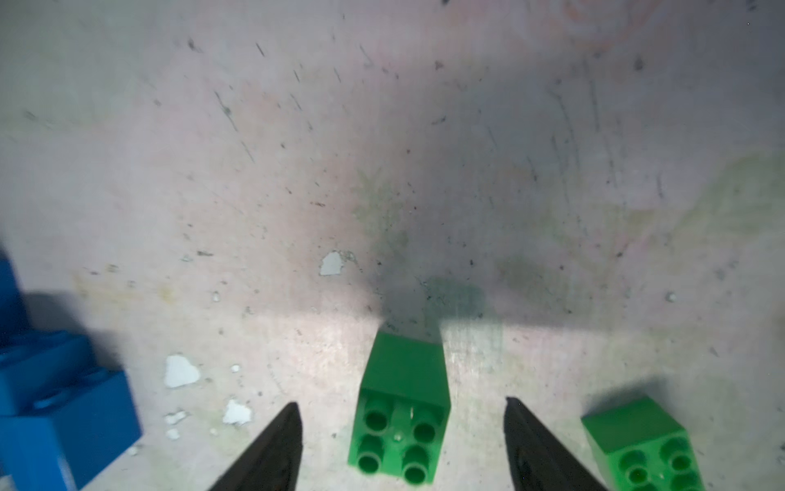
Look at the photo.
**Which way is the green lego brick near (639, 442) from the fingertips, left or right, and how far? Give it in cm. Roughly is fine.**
right by 10 centimetres

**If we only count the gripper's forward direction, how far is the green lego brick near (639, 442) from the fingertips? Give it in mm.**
about 6 millimetres

